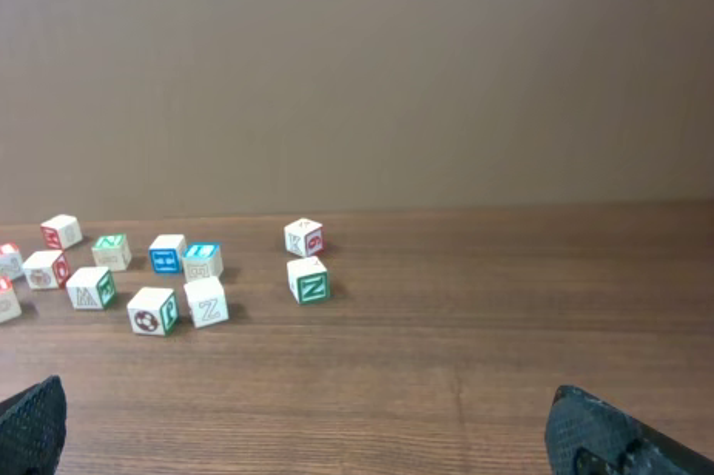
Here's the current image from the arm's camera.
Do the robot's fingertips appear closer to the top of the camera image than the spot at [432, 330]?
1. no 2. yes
1
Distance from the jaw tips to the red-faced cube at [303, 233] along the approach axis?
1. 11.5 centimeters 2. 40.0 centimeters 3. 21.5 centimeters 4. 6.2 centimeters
2
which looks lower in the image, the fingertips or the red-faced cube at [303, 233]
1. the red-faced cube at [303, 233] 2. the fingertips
2
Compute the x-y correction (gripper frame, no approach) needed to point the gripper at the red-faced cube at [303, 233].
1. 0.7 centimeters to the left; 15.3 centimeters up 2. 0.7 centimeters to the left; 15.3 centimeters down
2
